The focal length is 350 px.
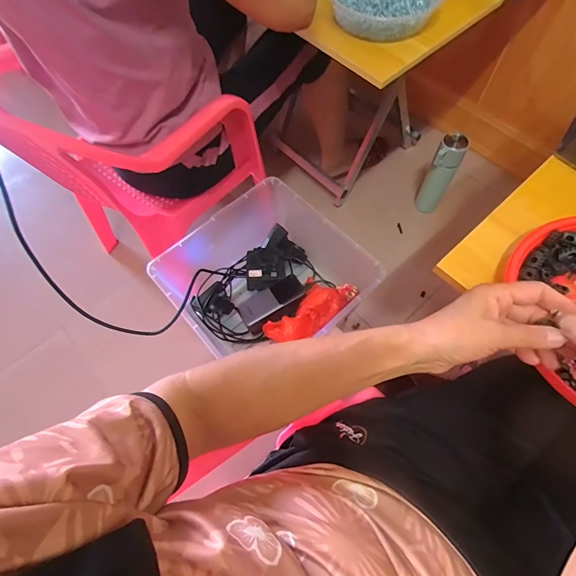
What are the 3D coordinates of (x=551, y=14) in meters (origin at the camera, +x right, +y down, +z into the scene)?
(0.619, -0.641, 0.832)

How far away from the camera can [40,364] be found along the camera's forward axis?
0.960m

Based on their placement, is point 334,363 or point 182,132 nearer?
point 334,363

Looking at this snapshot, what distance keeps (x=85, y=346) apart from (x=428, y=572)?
39.90 inches

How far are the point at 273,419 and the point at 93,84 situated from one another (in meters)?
0.562

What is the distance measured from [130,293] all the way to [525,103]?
4.149 feet

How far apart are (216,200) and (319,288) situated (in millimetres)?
301

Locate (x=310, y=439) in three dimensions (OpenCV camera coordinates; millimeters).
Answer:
(28, 185, 433)

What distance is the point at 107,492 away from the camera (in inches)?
8.57

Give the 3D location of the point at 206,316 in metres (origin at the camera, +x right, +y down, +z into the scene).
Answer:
(-0.161, 0.057, 0.704)

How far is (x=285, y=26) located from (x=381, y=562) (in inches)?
24.29

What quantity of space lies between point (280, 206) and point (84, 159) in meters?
0.428

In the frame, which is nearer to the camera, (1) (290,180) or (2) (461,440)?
(2) (461,440)

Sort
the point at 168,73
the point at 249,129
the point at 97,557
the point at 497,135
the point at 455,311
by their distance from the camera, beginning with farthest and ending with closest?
the point at 497,135 → the point at 249,129 → the point at 168,73 → the point at 455,311 → the point at 97,557

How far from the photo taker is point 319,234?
0.680 metres

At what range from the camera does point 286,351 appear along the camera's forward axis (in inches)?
13.00

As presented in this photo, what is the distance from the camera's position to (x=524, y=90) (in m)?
0.983

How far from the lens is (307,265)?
772 mm

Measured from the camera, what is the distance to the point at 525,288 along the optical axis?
0.307 meters

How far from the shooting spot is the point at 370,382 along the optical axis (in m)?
0.326

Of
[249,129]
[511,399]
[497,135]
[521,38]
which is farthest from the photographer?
[497,135]

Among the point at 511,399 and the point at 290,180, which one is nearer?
the point at 511,399

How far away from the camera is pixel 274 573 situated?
22.1 cm
